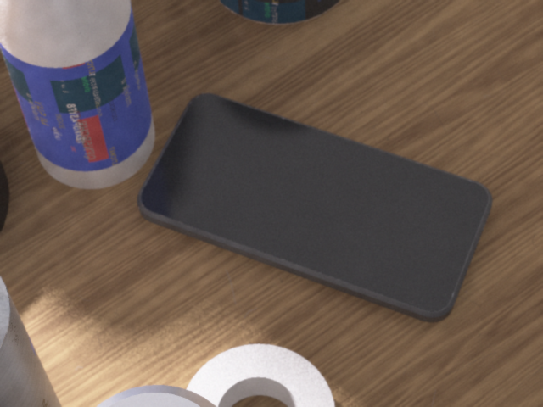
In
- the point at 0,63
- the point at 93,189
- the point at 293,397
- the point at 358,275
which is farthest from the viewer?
the point at 0,63

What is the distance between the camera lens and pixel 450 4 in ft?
1.985

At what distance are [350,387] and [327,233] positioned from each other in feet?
0.222

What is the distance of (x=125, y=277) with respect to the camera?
534 millimetres

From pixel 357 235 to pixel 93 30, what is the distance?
14.5cm

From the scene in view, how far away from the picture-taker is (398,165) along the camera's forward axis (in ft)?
1.802

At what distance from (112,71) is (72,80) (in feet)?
0.056

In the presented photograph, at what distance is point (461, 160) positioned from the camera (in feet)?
1.835

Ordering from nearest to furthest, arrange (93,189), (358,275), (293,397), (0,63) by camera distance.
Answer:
(293,397), (358,275), (93,189), (0,63)

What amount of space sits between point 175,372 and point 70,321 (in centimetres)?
5.1

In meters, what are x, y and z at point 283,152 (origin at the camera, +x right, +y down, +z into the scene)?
(0.005, -0.023, 0.554)

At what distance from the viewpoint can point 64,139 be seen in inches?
20.58

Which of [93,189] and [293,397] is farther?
[93,189]

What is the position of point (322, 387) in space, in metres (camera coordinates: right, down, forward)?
(0.020, 0.072, 0.486)

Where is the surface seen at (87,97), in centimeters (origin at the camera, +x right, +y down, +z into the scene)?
(-7.3, -4.3, 49.8)

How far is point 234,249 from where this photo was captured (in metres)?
0.534

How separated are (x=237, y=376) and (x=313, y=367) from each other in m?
0.030

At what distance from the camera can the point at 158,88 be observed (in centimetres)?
58.4

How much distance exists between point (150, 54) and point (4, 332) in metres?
0.243

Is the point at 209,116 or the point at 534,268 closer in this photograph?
the point at 534,268

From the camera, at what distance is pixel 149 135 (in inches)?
21.93

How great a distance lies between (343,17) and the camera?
603mm
